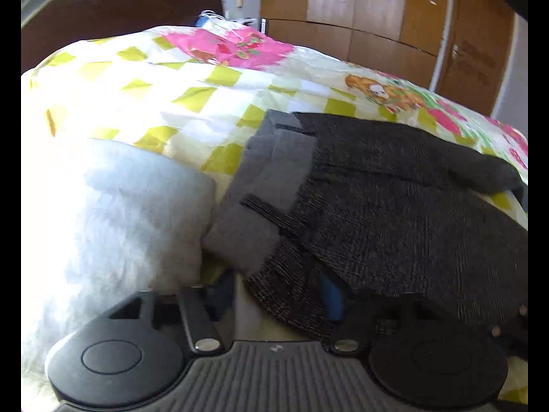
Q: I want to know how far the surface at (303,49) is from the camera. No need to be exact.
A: 35 in
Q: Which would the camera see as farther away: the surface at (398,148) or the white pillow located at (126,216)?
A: the surface at (398,148)
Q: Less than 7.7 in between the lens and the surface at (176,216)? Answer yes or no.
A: yes
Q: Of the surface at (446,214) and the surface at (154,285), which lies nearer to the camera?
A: the surface at (154,285)
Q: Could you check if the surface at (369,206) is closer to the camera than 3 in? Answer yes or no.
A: no
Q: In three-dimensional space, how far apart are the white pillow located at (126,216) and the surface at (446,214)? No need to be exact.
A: 11 in
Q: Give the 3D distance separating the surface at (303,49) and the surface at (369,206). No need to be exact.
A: 40 in
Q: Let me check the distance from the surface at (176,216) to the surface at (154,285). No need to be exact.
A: 2 in
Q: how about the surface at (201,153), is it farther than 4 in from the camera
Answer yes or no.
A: yes
